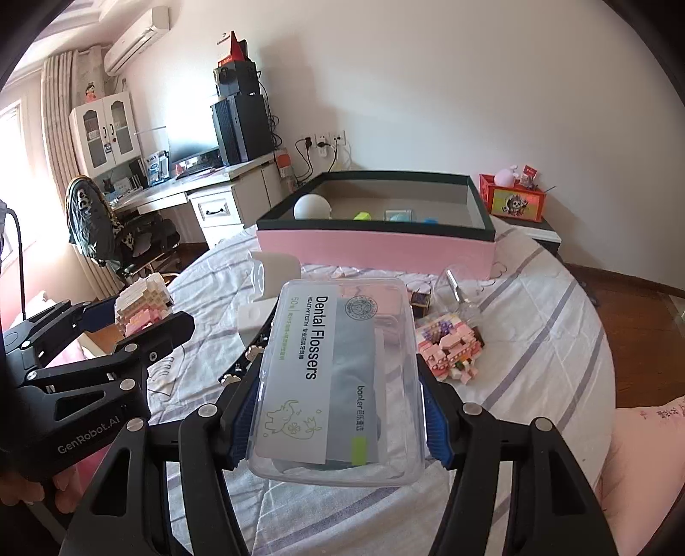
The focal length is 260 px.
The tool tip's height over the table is 56 mm.
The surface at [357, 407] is 81 mm above the table.
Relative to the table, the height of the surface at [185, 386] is 0 mm.
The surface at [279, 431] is 82 mm above the table.
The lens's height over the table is 165 mm.
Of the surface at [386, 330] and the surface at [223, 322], the surface at [223, 322] is lower.
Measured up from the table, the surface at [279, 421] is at 83 mm.
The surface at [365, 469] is 76 mm above the table.
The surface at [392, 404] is 79 mm above the table.
